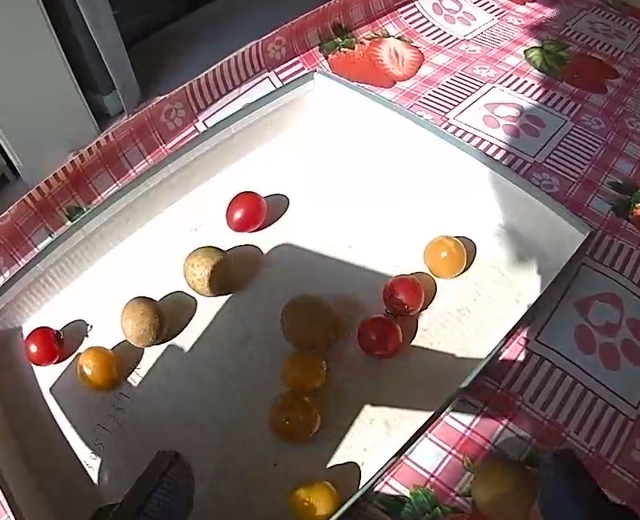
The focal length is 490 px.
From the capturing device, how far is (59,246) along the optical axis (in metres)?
0.25

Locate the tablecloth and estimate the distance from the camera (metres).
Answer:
[606,332], 0.213 metres

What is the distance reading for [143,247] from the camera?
10.67 inches

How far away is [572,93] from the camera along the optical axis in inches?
13.35

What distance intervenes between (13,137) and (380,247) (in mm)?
1317

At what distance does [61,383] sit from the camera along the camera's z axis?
22.5 cm

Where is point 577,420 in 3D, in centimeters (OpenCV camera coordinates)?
(11.7, 7.0, 18.9)

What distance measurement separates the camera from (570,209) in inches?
10.47

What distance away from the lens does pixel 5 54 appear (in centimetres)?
99.4

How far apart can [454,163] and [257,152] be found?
123 millimetres

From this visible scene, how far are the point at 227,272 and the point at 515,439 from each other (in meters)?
0.16

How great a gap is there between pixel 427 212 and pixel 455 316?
0.222 feet

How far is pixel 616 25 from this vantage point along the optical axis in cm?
42.2

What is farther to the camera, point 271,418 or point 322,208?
point 322,208

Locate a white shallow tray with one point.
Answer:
(415, 379)

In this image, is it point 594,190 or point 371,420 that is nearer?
point 371,420

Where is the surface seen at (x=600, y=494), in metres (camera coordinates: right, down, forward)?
(0.057, 0.047, 0.079)

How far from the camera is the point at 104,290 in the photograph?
0.26 meters

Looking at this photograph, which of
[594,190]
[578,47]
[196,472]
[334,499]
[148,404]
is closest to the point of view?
[334,499]
